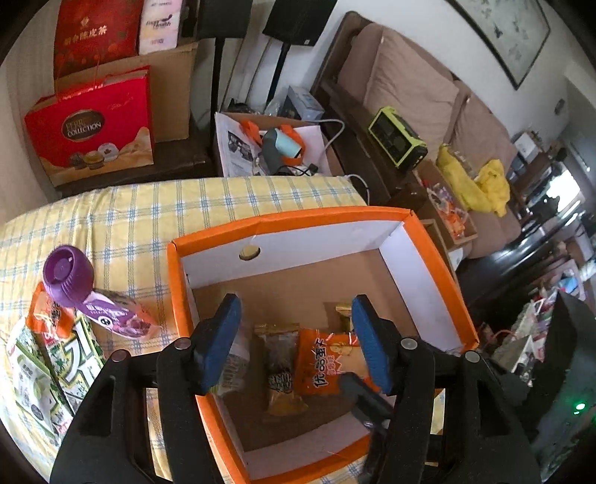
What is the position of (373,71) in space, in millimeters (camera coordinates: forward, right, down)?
(625, 276, -603)

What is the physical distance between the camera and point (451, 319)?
195 mm

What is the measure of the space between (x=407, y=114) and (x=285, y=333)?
0.849m

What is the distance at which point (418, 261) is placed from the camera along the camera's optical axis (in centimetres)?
23.5

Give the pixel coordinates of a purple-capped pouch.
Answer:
(97, 298)

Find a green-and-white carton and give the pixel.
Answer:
(45, 373)

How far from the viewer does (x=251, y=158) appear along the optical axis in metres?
0.565

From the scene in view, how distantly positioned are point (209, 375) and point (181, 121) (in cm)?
61.6

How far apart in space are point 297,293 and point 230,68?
33.74 inches

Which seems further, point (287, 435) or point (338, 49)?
point (338, 49)

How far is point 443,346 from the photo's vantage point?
202 millimetres

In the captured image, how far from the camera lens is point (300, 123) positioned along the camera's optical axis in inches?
26.44

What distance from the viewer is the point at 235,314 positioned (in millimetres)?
94

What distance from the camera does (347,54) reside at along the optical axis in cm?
69.1

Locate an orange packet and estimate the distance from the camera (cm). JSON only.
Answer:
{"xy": [328, 363], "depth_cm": 17.6}

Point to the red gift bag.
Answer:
(93, 127)

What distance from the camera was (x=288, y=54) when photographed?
71.0 cm

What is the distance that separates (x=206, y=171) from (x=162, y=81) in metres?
0.266

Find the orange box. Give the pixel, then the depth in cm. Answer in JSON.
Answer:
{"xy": [425, 238], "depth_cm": 22.5}

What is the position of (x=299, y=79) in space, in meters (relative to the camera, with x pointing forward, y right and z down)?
(0.826, 0.014, -0.701)

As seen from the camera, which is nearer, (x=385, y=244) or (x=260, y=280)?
(x=260, y=280)

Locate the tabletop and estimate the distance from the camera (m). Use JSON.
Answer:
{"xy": [112, 216], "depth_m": 0.197}

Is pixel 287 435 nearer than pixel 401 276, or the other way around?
pixel 287 435
